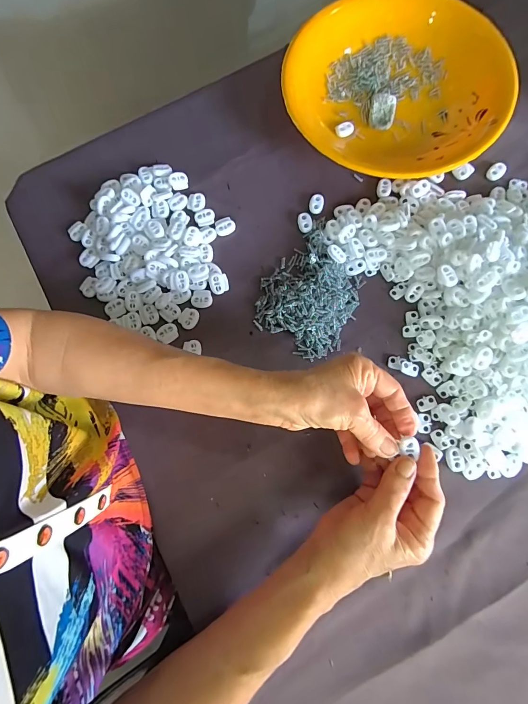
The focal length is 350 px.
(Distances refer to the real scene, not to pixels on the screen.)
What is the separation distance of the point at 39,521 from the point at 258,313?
0.245 metres

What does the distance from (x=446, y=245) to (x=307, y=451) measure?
243 mm

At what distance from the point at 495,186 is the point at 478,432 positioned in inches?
10.64

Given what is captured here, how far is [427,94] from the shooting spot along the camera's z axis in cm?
40.7

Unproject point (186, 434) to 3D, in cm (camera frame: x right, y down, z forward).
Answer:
(-7.7, 8.1, 35.0)

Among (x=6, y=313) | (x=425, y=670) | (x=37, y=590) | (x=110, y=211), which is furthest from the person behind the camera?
(x=110, y=211)

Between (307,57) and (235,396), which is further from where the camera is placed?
(307,57)

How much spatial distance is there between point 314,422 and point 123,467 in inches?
7.08

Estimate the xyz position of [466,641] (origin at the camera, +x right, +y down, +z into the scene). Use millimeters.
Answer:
(175, 249, 308)

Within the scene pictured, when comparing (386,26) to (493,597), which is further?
(386,26)

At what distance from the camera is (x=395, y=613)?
31.3cm

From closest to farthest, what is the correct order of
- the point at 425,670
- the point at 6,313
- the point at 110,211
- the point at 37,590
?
the point at 37,590
the point at 6,313
the point at 425,670
the point at 110,211

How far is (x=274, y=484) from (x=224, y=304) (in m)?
0.186

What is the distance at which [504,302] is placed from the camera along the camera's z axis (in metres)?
0.319

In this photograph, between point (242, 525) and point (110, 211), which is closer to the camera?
point (242, 525)

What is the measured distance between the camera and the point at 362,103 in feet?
1.321

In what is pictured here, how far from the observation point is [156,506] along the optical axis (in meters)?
0.333

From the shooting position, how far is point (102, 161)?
0.407 meters

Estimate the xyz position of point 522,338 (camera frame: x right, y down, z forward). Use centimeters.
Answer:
(23.0, -1.3, 31.1)

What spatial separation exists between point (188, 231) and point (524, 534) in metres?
0.438

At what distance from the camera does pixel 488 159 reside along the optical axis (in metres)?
0.390

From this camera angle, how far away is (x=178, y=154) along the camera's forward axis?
1.329 ft

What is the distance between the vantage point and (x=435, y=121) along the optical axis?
15.66 inches
